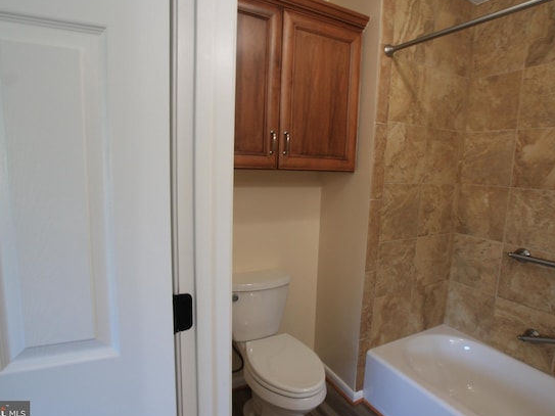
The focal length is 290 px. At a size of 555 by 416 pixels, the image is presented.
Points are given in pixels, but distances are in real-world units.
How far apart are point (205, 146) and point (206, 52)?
200 millimetres

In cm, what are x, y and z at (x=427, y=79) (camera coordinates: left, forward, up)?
(-87, 163, 75)

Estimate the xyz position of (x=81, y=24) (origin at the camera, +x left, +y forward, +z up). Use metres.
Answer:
(0.36, 0.54, 0.34)

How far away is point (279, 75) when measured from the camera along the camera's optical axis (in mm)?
1358

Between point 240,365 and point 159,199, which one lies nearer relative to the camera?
point 159,199

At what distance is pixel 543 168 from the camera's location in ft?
4.87

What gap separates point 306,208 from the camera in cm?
190

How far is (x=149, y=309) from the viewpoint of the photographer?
646 millimetres

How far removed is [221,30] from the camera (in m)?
0.63

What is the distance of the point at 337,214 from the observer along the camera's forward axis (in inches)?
70.7

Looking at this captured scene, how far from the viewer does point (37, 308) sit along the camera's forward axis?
0.58 m

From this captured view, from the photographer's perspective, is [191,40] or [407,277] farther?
[407,277]

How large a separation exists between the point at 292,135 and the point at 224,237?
0.88 metres

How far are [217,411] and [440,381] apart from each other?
5.29ft

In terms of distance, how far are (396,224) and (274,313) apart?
0.88m

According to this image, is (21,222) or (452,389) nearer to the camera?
(21,222)

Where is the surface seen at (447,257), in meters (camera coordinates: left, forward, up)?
(-1.16, 1.93, -0.33)

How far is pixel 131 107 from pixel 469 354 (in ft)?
7.39

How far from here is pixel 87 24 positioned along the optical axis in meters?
0.55

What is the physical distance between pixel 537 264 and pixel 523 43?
3.98 feet

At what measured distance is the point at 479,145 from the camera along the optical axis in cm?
176
